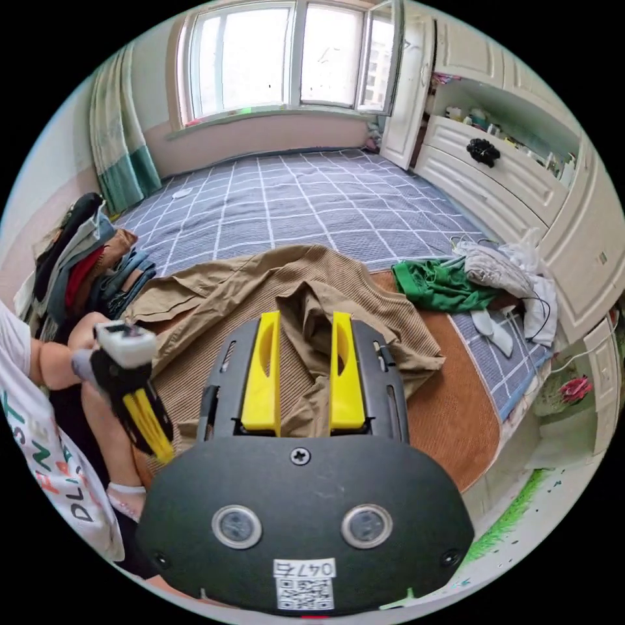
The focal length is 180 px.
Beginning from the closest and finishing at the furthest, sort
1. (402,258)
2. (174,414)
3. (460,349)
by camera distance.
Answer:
(174,414)
(460,349)
(402,258)

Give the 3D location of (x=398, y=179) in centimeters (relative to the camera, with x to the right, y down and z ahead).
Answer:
(54.2, -88.1, 91.1)

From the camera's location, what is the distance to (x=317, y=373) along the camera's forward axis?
314mm

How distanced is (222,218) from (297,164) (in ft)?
2.528

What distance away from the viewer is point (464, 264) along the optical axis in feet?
1.653

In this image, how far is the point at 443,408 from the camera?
11.79 inches

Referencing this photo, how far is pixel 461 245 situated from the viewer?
597 millimetres

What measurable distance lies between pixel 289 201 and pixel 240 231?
0.271 metres

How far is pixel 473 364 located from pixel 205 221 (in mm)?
999

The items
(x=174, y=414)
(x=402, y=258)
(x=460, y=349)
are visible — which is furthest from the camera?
(x=402, y=258)

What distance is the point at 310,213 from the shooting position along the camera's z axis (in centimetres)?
62.9

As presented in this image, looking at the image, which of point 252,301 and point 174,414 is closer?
point 174,414

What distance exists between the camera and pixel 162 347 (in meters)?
0.282

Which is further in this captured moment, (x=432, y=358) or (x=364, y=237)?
(x=364, y=237)

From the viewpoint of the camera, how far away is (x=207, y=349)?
0.329 meters

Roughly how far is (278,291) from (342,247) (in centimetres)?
25.8

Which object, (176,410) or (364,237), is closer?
(176,410)

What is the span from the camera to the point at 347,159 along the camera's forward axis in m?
1.076

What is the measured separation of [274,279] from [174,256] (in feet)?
1.264

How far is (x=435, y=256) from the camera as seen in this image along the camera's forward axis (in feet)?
1.795

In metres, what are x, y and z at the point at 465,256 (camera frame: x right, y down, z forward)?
(0.548, -0.215, 0.507)

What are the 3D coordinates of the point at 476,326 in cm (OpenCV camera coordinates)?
(46.0, 3.0, 39.9)

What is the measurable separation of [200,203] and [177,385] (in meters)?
0.827
